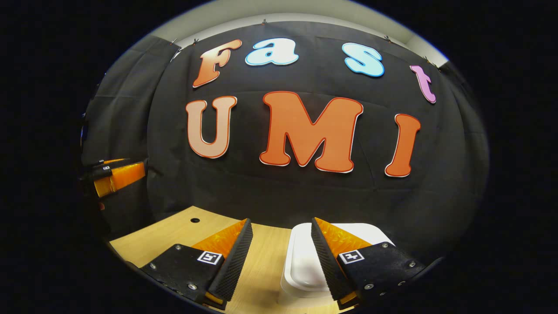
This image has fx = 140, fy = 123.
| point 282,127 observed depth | 48 cm |
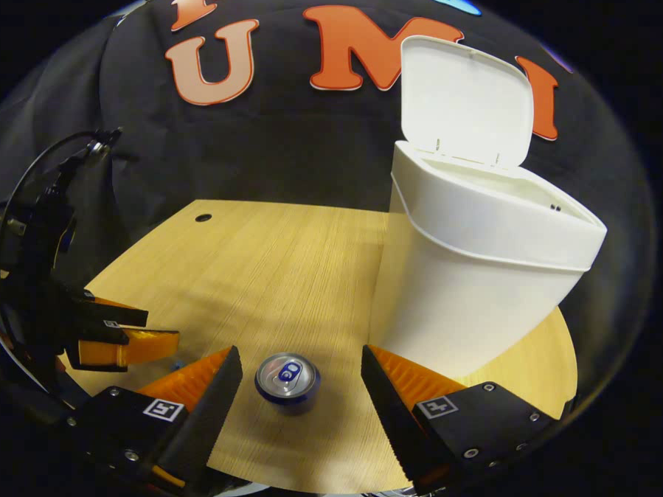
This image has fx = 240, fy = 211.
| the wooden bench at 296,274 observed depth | 46 cm |
